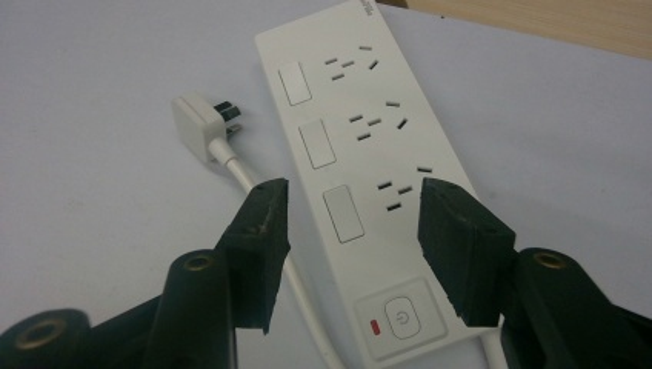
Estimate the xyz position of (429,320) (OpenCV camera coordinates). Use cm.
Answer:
(4.9, 6.4, 15.6)

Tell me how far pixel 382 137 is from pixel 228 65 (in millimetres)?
136

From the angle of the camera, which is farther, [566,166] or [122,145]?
[122,145]

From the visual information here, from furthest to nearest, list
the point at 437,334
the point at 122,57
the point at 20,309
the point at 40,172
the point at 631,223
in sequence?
the point at 122,57
the point at 40,172
the point at 20,309
the point at 631,223
the point at 437,334

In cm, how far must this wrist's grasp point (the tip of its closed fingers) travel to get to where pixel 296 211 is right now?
10.0

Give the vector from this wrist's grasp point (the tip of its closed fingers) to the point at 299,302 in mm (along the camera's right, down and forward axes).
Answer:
(-23, 56, 65)

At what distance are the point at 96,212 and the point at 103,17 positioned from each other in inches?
6.87

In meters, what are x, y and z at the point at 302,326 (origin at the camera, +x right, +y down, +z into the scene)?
(-0.013, 0.080, 0.186)

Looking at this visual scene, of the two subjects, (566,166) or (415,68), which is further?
(415,68)

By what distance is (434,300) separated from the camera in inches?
6.24

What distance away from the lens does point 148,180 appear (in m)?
0.23

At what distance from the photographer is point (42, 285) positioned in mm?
211

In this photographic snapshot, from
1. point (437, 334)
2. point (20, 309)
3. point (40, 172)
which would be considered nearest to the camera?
point (437, 334)

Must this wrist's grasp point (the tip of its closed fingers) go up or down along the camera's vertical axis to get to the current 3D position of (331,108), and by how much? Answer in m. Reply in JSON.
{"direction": "up", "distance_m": 0.051}

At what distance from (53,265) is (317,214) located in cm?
17.9

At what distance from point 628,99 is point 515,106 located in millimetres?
66

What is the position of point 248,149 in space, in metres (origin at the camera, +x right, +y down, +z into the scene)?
(-0.052, -0.023, 0.225)

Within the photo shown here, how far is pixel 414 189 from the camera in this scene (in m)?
0.18

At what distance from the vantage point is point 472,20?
0.25m

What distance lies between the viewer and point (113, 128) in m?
0.24

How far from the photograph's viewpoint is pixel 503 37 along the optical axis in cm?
22.7

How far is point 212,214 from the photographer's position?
213 millimetres

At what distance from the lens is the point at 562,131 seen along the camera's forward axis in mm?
203

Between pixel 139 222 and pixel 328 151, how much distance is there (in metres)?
0.13

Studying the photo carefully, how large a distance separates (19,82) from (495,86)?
363 mm

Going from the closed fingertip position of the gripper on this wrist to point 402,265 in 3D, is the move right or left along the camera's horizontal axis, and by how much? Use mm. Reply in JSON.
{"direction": "right", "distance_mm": 29}

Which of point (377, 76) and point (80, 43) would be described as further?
point (80, 43)
